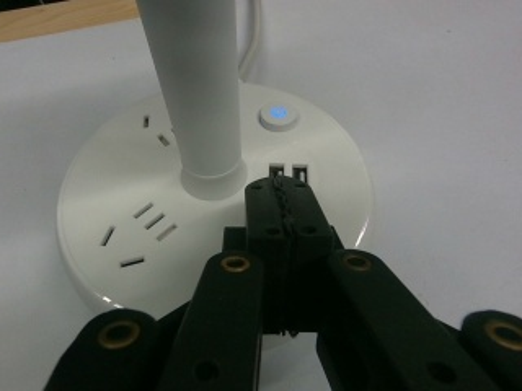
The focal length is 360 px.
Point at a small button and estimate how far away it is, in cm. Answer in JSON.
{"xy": [278, 116], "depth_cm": 14.6}
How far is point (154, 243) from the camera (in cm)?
11.5
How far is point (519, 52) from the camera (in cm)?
22.3
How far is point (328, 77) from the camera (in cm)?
21.3
